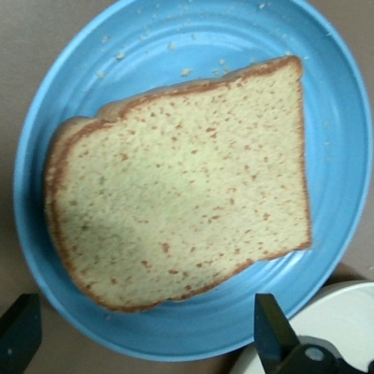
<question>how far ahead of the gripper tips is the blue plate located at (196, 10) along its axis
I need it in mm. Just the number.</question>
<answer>23</answer>
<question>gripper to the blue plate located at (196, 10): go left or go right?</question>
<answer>right</answer>
